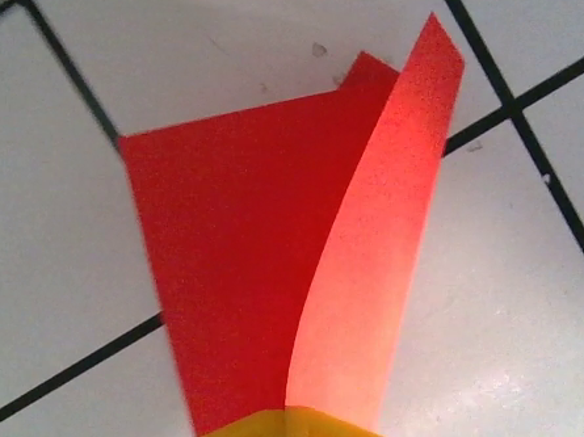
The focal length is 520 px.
What is the depth value of the spot at pixel <361, 70>?
(A) 250 mm (B) 147 mm
Answer: (B)
How far is the spot at pixel <361, 70> away from the spot at pixel <337, 382>?
(A) 88 mm (B) 287 mm (C) 159 mm (D) 49 mm
Answer: (A)
Estimate the distance from the camera to the spot at pixel <92, 22>.
(A) 287 mm (B) 147 mm (C) 562 mm (D) 1099 mm
Answer: (B)
How far away from the viewer does the spot at pixel <358, 243> sit?
(A) 80 mm (B) 44 mm (C) 144 mm (D) 24 mm
Answer: (C)
At what distance from the camera does the spot at pixel <361, 214> appear?
(A) 66 mm (B) 30 mm (C) 143 mm
Answer: (C)
how far between the spot at pixel <507, 344> and the spot at pixel <361, 214>
(A) 34 mm (B) 60 mm
Answer: (B)
Please report the distance between the lens and the spot at pixel <507, 344>.
(A) 154 mm (B) 323 mm
Answer: (A)
